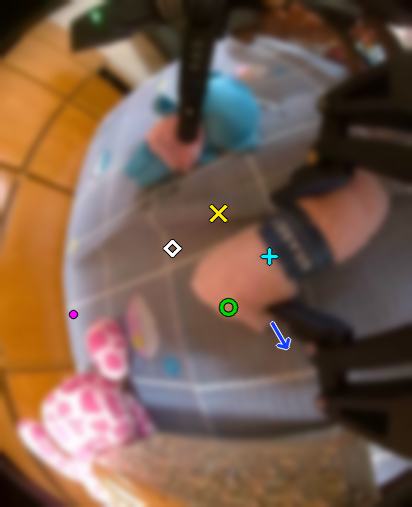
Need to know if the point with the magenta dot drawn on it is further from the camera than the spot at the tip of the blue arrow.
yep

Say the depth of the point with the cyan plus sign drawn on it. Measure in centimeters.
Looks like 9.9 centimeters.

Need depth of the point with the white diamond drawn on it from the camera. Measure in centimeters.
Looks like 17.8 centimeters.

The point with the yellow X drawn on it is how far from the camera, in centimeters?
The point with the yellow X drawn on it sits about 16.2 centimeters away.

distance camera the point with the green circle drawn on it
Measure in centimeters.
11.3 centimeters.

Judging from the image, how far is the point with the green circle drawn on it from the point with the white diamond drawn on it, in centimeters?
It comes to 9.0 centimeters.

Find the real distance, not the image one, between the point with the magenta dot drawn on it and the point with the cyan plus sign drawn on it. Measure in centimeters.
32.6 centimeters

